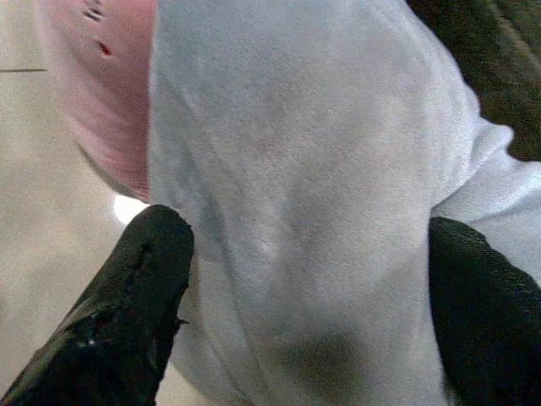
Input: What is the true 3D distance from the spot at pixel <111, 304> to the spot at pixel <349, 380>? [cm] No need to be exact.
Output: 5 centimetres
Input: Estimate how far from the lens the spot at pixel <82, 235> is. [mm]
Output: 415 millimetres
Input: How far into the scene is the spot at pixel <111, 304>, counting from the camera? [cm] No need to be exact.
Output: 6 centimetres
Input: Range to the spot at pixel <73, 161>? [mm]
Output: 430 millimetres
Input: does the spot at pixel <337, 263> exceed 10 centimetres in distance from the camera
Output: no
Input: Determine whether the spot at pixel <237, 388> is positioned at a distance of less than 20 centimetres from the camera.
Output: yes
